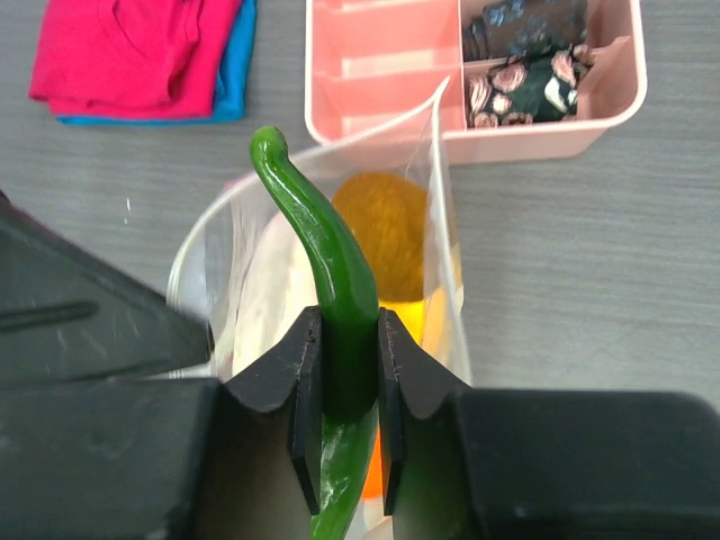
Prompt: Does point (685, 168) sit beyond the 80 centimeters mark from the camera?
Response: no

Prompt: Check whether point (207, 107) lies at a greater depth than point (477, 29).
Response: yes

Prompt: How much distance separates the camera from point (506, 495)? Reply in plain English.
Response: The camera is 3.5 centimeters from point (506, 495).

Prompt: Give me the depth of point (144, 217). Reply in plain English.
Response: Approximately 44.1 centimeters.

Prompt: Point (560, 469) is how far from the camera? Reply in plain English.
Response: Close to 3.1 centimeters.

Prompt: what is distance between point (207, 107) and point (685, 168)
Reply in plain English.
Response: Straight line: 41.3 centimeters.

